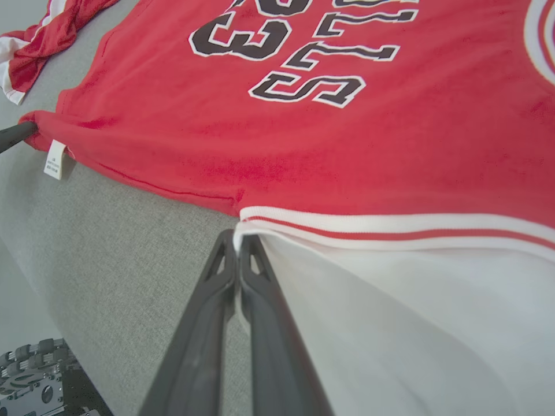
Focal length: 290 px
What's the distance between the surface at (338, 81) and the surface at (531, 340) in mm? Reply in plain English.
146 mm

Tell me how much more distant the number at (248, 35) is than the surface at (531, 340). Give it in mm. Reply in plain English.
106 mm, approximately.

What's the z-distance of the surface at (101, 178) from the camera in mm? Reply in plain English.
Maybe 210 mm.

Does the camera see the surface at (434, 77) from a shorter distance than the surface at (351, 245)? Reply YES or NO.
NO

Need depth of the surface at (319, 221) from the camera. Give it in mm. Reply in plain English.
It's about 133 mm away.

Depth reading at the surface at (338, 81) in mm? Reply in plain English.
That's 168 mm.

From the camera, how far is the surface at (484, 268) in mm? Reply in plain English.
The camera is 112 mm from the surface at (484, 268).

